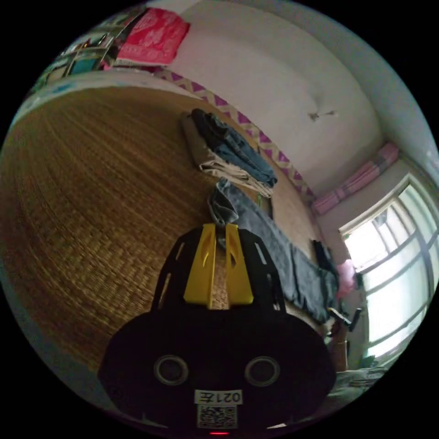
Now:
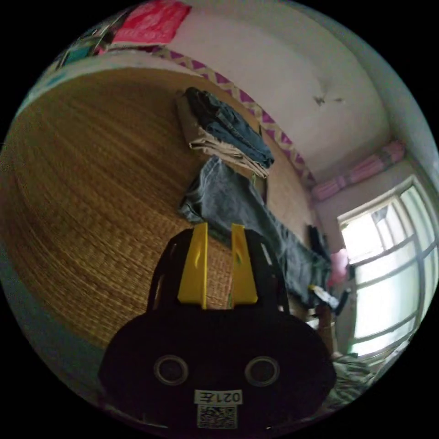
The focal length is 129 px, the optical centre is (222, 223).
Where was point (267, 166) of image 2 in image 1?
[271, 185]
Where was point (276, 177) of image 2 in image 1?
[279, 195]
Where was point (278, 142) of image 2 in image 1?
[276, 161]
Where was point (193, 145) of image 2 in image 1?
[203, 167]
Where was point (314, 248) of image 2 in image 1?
[320, 262]
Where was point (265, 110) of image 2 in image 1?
[262, 131]
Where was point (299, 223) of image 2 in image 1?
[304, 239]
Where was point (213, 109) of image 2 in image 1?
[221, 132]
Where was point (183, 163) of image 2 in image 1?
[194, 185]
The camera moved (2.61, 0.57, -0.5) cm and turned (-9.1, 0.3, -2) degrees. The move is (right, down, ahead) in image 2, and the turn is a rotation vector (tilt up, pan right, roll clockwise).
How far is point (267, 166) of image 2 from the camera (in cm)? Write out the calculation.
Match in image 1: (271, 185)
Lens distortion: too large to triangulate
Depth by eye ≈ 50.5 cm
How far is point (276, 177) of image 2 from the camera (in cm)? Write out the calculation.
Match in image 1: (279, 195)
Lens distortion: too large to triangulate
Depth by eye ≈ 72.4 cm
